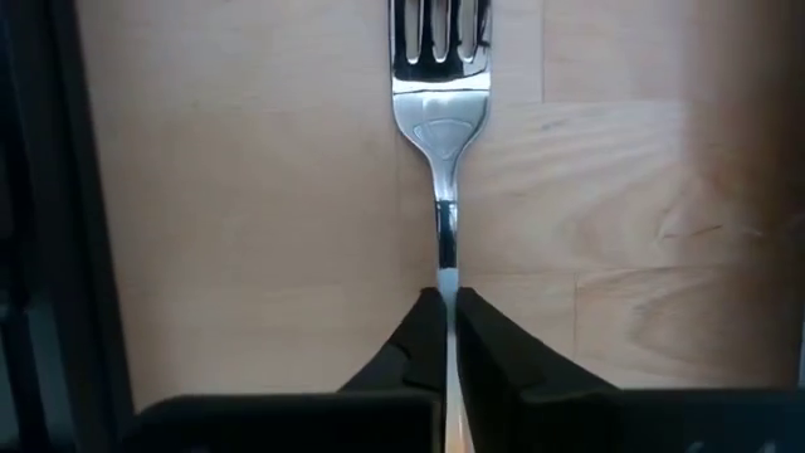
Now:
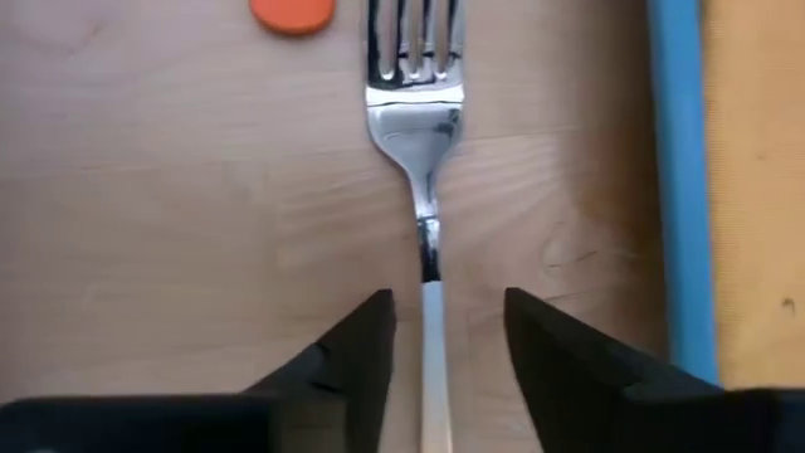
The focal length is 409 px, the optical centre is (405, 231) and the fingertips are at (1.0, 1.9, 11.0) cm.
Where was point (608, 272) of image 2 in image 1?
[730, 249]
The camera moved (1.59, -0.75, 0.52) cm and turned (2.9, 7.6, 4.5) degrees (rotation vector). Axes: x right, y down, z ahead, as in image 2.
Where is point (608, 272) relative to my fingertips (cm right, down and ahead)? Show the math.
Match in image 1: (730, 249)
Lens distortion: too large to triangulate
Depth: about 11.7 cm
Right of the camera = (x - centre x) * depth / focal length = (608 - 405) * 11.7 / 409 = 5.8 cm
Down from the camera = (y - centre y) * depth / focal length = (272 - 231) * 11.7 / 409 = 1.2 cm
Offset = (right, down, depth) - fingertips = (5.8, 1.2, 11.7) - (1.0, 1.9, 11.0) = (4.8, -0.7, 0.7) cm
Between the fingers? maybe
